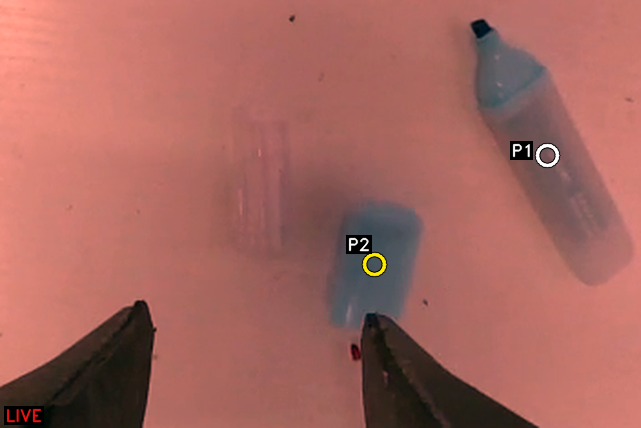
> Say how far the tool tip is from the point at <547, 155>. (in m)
0.132
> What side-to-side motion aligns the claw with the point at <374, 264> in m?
right 0.033
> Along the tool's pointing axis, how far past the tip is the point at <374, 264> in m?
0.054
